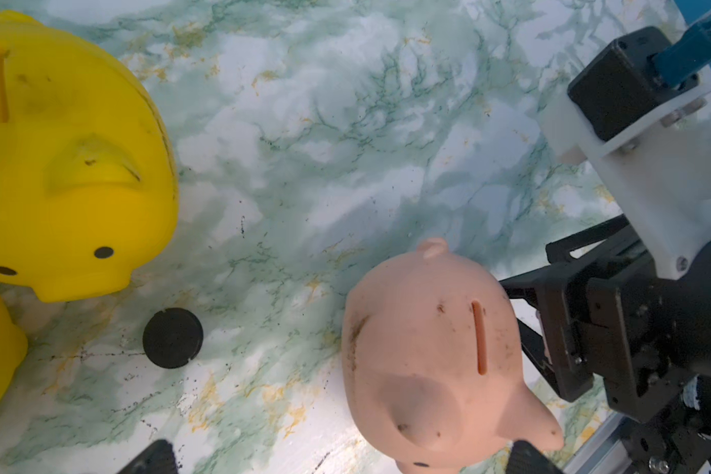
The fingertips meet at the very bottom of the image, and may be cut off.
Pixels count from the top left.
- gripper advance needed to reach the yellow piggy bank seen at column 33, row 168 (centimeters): 7
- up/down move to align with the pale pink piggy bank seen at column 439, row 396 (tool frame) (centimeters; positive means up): -2
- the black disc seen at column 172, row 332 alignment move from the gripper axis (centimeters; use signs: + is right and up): [-10, -5]
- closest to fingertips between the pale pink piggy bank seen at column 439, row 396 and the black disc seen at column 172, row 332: pale pink piggy bank
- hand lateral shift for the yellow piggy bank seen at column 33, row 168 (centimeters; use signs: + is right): -11
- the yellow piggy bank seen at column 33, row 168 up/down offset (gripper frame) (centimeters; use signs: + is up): +6
